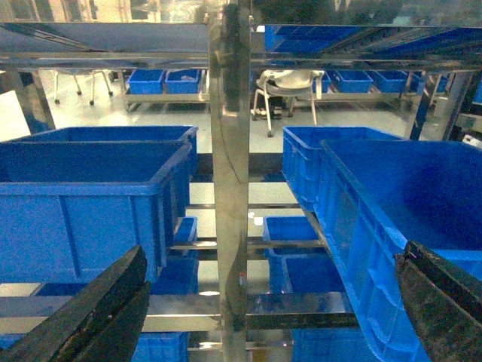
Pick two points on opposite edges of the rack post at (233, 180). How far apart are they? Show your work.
True span: about 3.7 cm
Edge pixels: (214, 181), (248, 180)
Span in the image = sqrt((248 - 214)^2 + (181 - 180)^2) = 34 px
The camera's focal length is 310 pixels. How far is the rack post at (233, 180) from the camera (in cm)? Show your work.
Depth = focal length * true span / span in the image = 310 * 3.7 / 34 = 33.7 cm
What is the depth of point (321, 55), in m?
0.658
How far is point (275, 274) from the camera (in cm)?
103.8
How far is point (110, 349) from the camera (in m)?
0.078
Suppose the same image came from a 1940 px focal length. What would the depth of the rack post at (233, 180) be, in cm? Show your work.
Depth = focal length * true span / span in the image = 1940 * 3.7 / 34 = 211.1 cm
